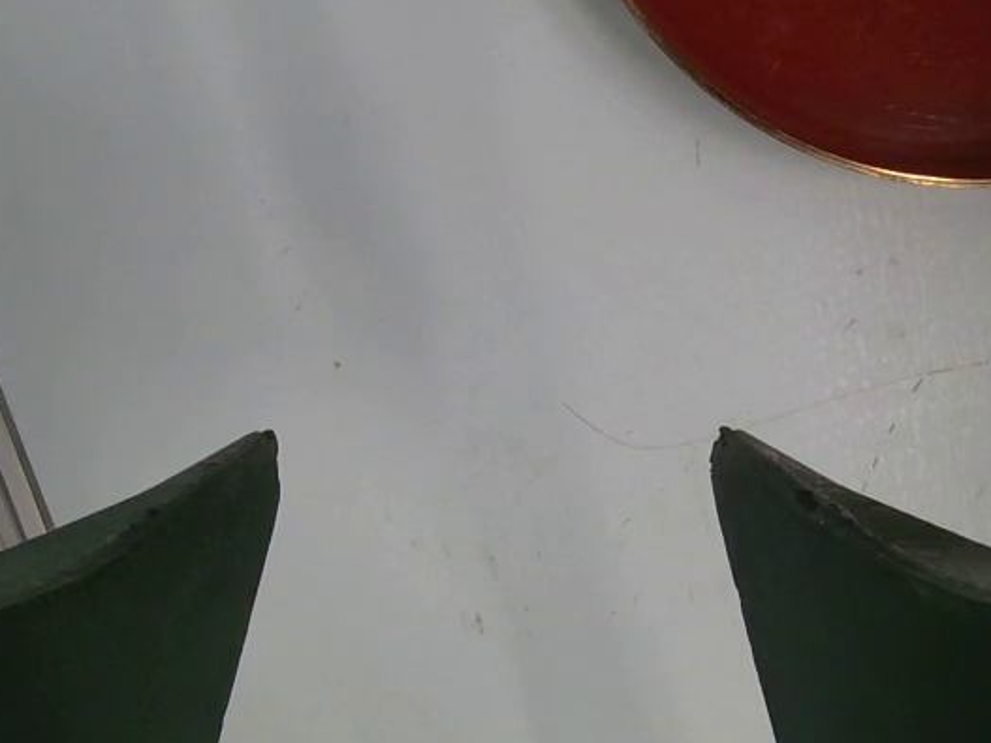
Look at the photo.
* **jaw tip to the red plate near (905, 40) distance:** 22.3 cm
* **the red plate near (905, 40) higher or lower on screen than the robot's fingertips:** higher
